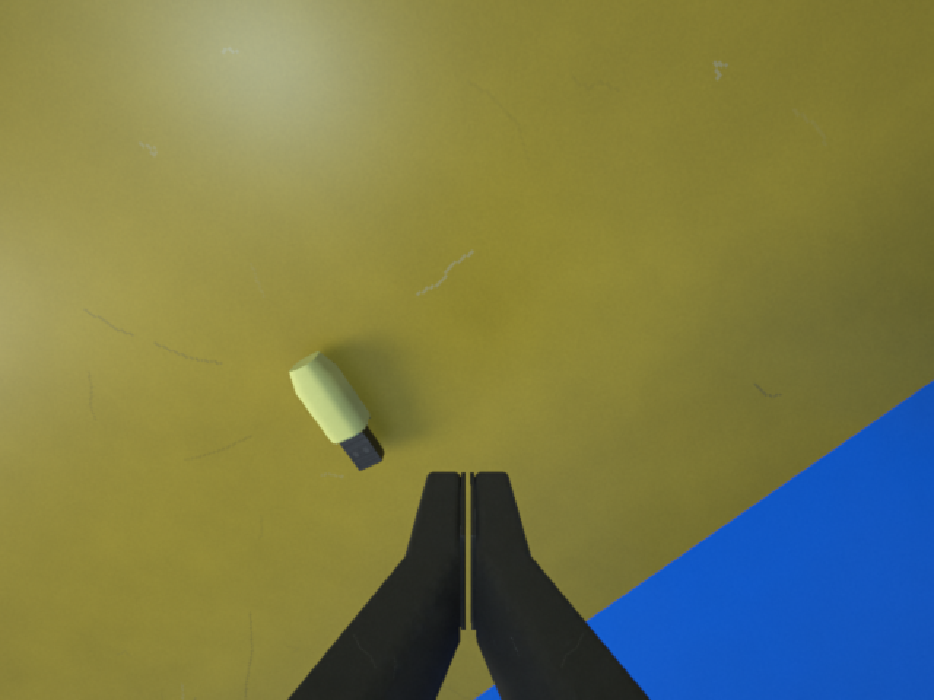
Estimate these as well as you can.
How far must you still advance to be level with the plug seen at (336, 409)? Tell me briefly. Estimated 3.7 cm.
How far must you still advance to be level with pixel (812, 438)? Tell me briefly. Estimated 4.8 cm.
How far must you still advance to be level with pixel (40, 626)? Tell me briefly. Estimated 5.6 cm.
How far must you still advance to be level with pixel (431, 371)? Tell me briefly. Estimated 4.9 cm.
How far left/right must the TCP travel to sit in line with the plug seen at (336, 409)? Tell me briefly. Just about 3.6 cm left.
How much should the hand move up or down, in its own frame, to line up with the plug seen at (336, 409)? Tell me briefly. Offset is 0.6 cm up.
